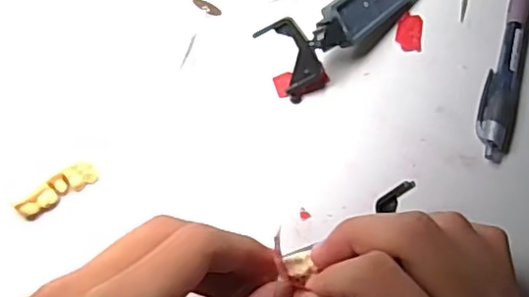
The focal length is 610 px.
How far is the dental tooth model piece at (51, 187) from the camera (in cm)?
30.1
